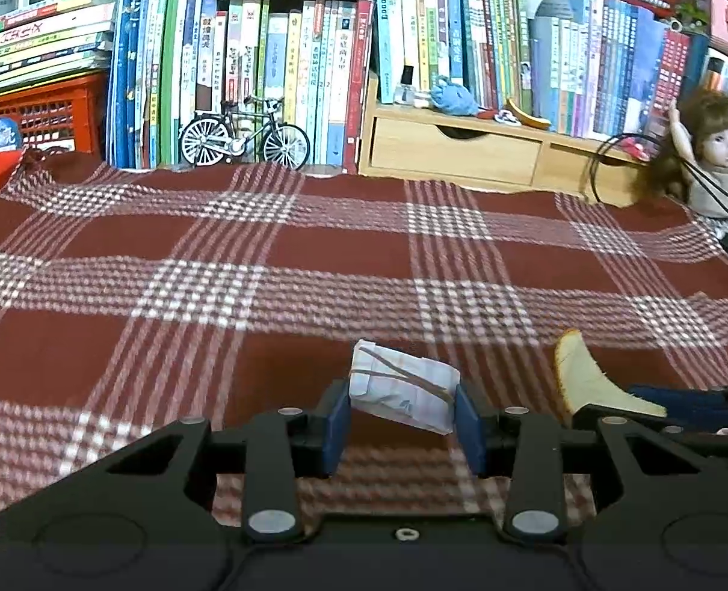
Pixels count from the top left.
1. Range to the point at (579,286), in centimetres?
It's roughly 37.7 centimetres from the lens.
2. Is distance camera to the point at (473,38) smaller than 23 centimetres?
no
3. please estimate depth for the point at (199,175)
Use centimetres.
50.0 centimetres.
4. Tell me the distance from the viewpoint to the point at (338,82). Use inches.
About 21.2 inches from the camera.
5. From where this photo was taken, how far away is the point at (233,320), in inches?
Depth: 11.6 inches.
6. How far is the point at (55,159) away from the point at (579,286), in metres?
Roughly 0.632 metres in a straight line.
